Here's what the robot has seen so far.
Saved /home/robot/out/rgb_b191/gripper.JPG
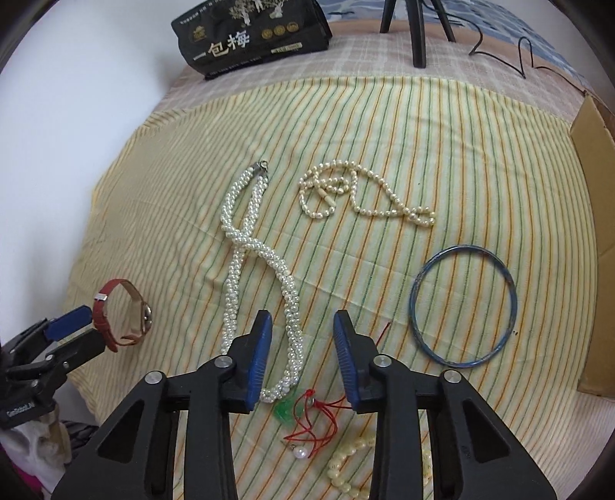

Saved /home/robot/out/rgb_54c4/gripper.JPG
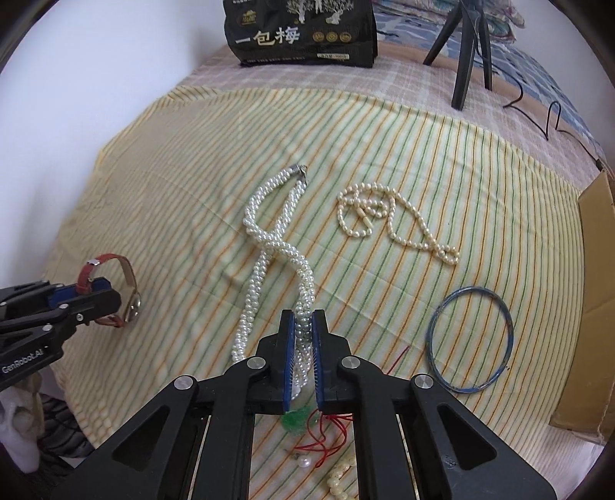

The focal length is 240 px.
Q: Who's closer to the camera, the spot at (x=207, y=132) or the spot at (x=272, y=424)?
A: the spot at (x=272, y=424)
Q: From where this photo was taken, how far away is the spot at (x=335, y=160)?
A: 18.0 cm
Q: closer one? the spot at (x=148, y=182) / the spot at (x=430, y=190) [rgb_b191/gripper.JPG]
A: the spot at (x=430, y=190)
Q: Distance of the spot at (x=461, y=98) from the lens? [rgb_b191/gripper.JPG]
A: 14.4 cm
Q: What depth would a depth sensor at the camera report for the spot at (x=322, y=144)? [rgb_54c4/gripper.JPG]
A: 18.9 cm
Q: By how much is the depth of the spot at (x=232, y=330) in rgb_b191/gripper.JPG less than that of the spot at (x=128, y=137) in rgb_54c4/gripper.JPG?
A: 12.3 cm
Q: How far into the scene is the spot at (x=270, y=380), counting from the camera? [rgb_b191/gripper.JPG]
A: 13.0 cm
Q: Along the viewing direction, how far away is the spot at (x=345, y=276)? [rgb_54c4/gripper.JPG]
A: 14.4 cm
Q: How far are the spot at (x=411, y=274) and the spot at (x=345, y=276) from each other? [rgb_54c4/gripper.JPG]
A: 4.2 cm
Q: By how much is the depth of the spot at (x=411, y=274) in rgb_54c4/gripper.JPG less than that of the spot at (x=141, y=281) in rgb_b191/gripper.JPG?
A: 5.6 cm
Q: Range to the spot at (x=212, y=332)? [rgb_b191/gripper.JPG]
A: 15.2 cm
